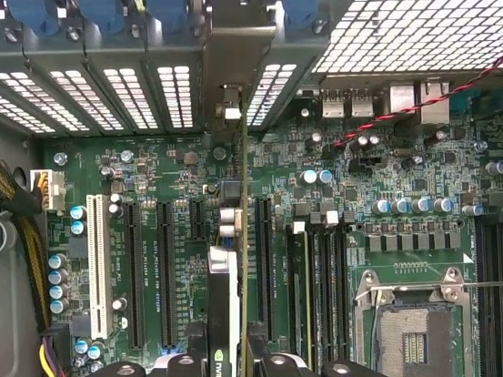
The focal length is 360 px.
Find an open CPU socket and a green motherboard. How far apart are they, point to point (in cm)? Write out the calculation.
Open CPU socket: at (412, 336), depth ~ 22.8 cm
Green motherboard: at (357, 182), depth ~ 23.0 cm
Offset in the image plane ~ 10.5 cm
Depth offset = 23.0 - 22.8 = 0.2 cm
Straight-line distance = sqrt(offset in the image plane**2 + depth offset**2) = sqrt(10.5**2 + 0.2**2) = 10.5 cm
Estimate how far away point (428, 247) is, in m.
0.23
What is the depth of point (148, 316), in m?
0.23
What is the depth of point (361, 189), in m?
0.23
